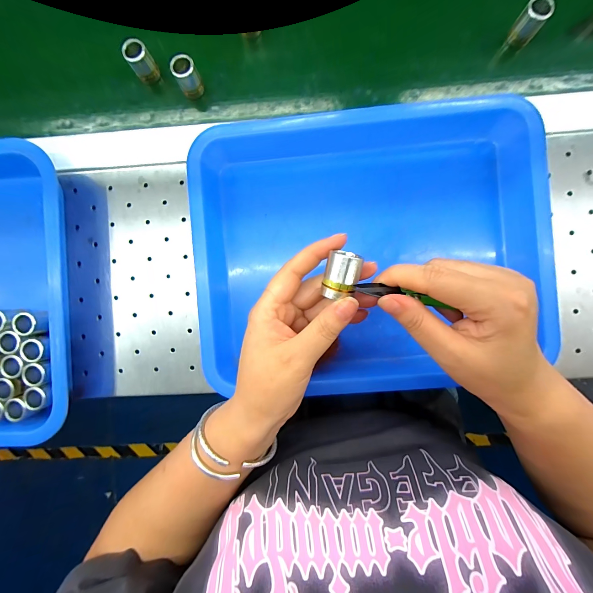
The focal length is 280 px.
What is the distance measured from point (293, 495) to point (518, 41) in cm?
47.0

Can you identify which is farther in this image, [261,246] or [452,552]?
[261,246]

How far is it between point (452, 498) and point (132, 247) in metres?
0.358

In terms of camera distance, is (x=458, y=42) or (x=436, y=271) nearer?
(x=436, y=271)

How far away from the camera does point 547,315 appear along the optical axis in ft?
0.815

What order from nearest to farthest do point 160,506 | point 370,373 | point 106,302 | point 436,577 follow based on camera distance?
point 436,577, point 160,506, point 370,373, point 106,302

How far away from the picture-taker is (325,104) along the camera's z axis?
0.296 metres

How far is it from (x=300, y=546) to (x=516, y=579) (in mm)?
120

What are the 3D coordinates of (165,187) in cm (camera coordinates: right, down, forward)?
(-14.0, -11.7, 29.4)

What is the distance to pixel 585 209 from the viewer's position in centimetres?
27.8

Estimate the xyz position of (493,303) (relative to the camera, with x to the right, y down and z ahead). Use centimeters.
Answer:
(10.6, 0.4, 14.8)

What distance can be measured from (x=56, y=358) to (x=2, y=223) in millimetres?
251

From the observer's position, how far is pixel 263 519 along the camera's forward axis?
0.190 meters

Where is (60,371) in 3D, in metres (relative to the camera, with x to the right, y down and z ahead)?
(-0.235, 0.075, 0.276)

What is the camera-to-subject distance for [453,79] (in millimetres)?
289

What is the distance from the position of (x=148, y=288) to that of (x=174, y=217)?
0.081 meters

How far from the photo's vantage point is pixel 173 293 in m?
0.297

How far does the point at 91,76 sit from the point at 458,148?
409mm

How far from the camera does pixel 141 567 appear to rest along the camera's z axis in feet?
0.703

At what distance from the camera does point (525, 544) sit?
16.4 cm

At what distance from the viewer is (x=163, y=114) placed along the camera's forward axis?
0.301m

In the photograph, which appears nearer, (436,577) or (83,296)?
(436,577)

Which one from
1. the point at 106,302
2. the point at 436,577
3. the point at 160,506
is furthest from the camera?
the point at 106,302
